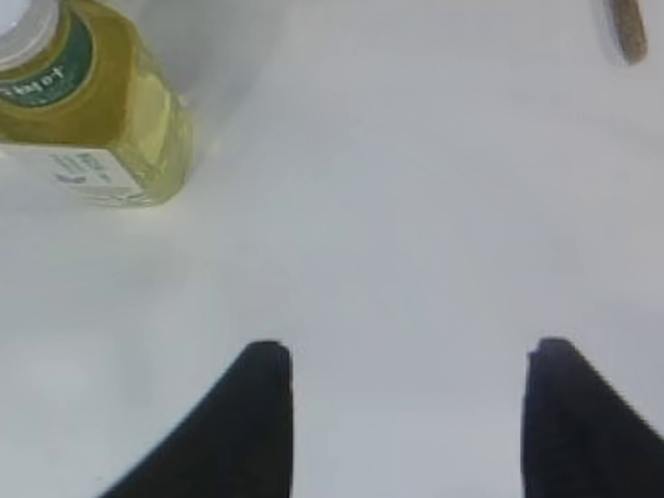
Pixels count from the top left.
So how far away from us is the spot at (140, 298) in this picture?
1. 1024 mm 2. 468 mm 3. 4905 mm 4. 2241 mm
2

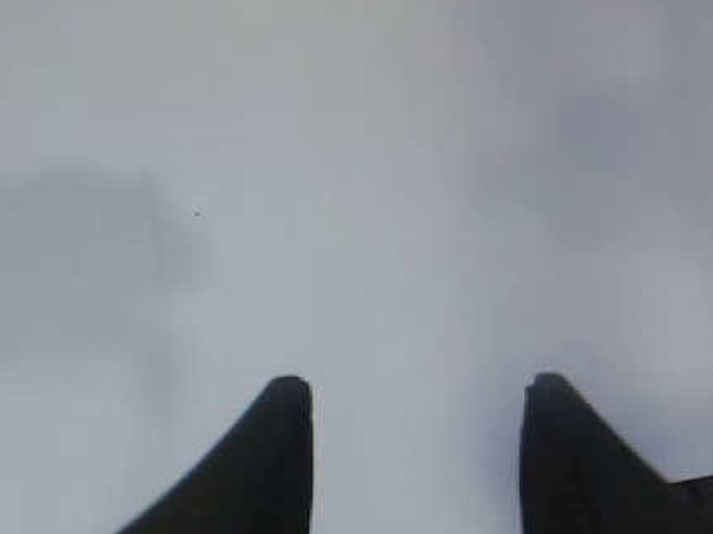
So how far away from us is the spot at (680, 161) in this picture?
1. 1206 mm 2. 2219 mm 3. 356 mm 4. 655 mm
3

